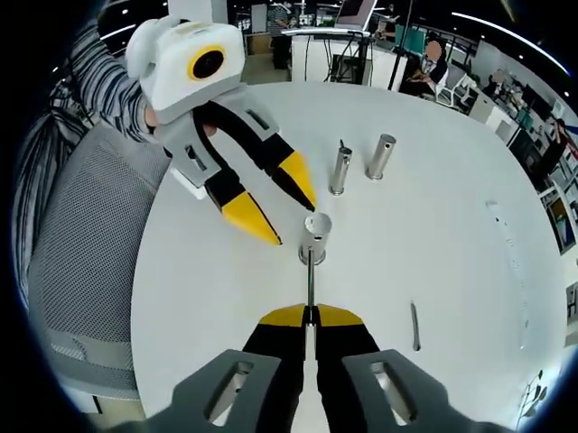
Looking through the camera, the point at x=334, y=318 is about 86 mm away.
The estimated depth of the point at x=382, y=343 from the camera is 141 mm.
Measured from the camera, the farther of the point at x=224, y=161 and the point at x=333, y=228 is the point at x=333, y=228.
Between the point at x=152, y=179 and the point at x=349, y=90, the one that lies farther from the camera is the point at x=349, y=90.
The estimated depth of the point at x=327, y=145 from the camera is 276 mm.
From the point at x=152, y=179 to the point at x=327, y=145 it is 294 mm.
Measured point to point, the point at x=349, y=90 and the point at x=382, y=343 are 538 mm apart.
